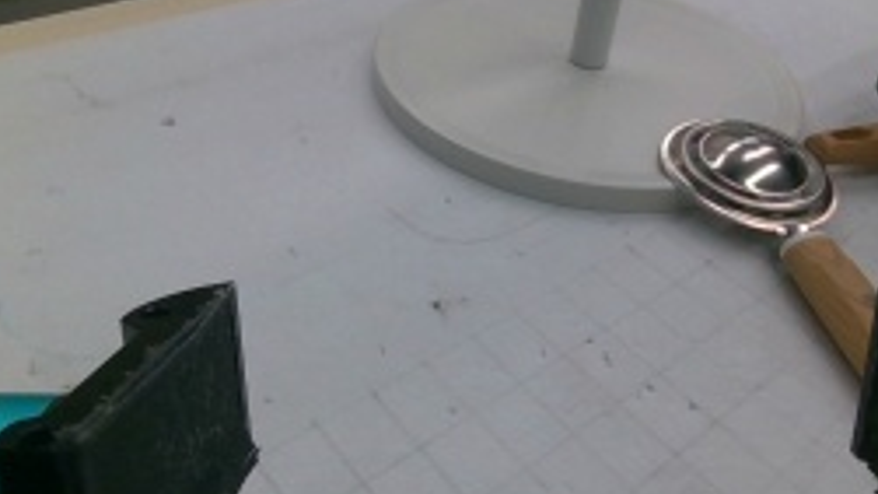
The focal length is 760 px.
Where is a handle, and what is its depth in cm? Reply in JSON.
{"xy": [837, 292], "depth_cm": 25.7}
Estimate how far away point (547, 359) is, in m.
0.25
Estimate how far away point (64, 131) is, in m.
0.31
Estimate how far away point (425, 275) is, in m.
0.27
